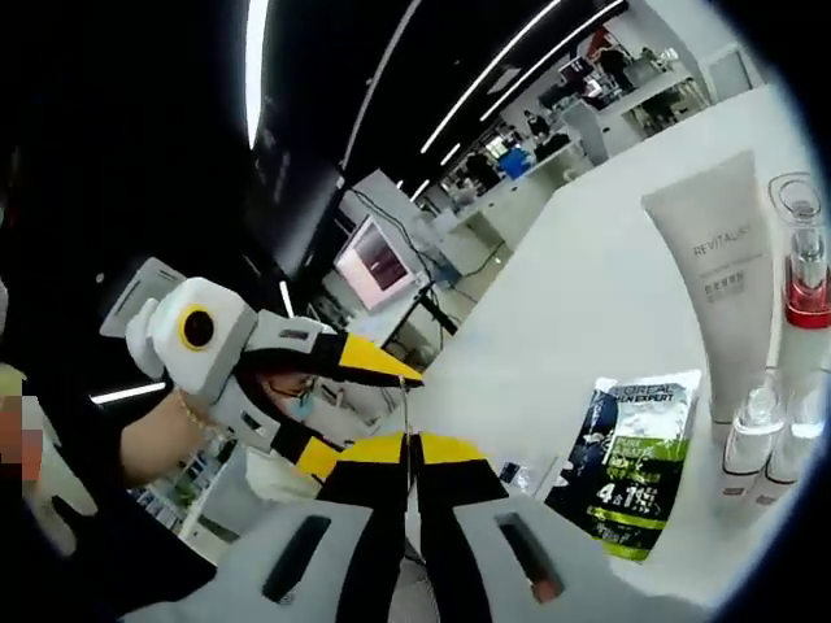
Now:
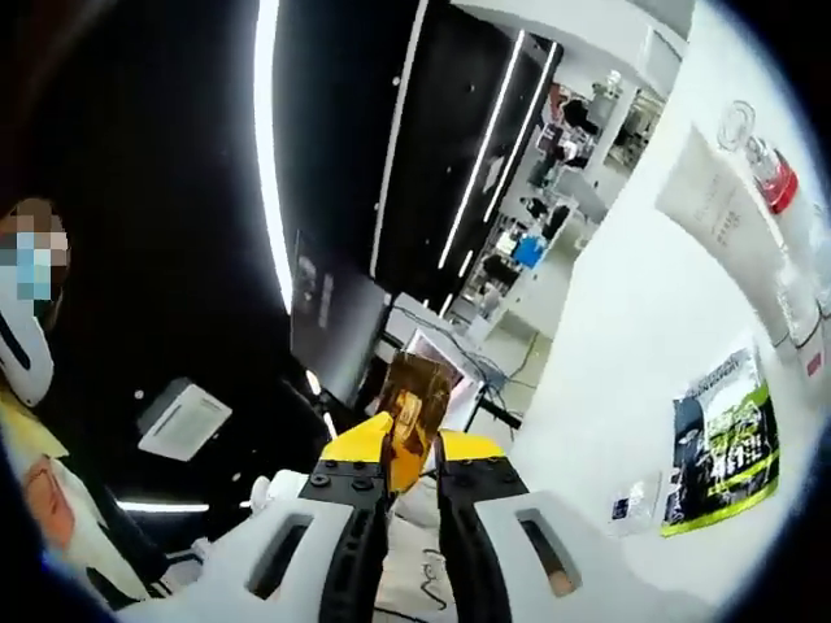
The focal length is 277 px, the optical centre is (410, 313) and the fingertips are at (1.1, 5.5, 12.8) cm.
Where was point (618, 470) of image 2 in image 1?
[519, 433]
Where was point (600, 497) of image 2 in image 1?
[496, 451]
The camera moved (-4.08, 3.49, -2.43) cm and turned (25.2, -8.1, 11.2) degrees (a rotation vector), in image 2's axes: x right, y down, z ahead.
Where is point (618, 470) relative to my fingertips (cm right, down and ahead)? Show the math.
In image 1: (519, 433)
Lens distortion: too large to triangulate
Depth by eye ≈ 20.8 cm
Right of the camera ≈ 23.7 cm
Down from the camera ≈ 18.0 cm
Offset = (right, down, depth) - fingertips = (23.7, 18.0, 20.8) - (1.1, 5.5, 12.8) = (22.6, 12.5, 8.0) cm
Between the fingers? no
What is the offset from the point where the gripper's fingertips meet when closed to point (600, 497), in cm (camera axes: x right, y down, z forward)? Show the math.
In image 1: (496, 451)
Lens distortion: too large to triangulate
Depth by eye ≈ 20.3 cm
Right of the camera ≈ 21.5 cm
Down from the camera ≈ 21.0 cm
Offset = (right, down, depth) - fingertips = (21.5, 21.0, 20.3) - (1.1, 5.5, 12.8) = (20.4, 15.5, 7.5) cm
Between the fingers? no
